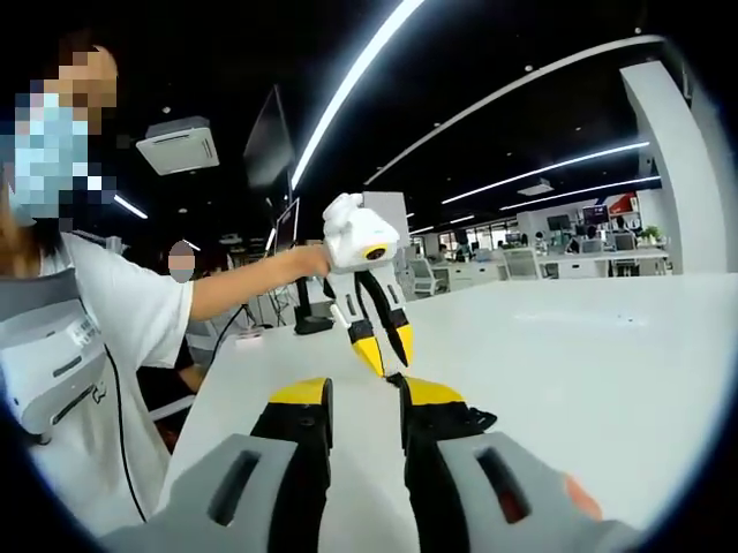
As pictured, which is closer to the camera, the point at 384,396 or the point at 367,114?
the point at 384,396

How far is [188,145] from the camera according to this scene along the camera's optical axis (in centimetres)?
194.7

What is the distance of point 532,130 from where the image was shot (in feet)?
8.466

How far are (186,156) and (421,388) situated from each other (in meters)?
3.441

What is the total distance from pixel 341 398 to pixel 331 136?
3.591m

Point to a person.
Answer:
(138, 300)

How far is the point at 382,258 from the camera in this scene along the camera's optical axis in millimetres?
288

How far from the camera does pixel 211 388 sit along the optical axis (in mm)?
268

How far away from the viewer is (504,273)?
2482 millimetres

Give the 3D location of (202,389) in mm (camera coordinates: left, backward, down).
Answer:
(237, -260, 163)

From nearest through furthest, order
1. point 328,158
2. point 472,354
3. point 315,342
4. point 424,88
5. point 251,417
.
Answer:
point 251,417 < point 472,354 < point 315,342 < point 424,88 < point 328,158

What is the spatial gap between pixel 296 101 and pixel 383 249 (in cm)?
280.7

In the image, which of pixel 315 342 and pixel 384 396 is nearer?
pixel 384 396

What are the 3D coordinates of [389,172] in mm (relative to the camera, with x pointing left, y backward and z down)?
(-400, -4445, -2025)

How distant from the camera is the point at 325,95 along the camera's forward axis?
211.6cm

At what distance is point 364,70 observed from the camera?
1.573 meters

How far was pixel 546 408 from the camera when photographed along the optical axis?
15.0 centimetres

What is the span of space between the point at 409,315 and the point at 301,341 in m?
0.305
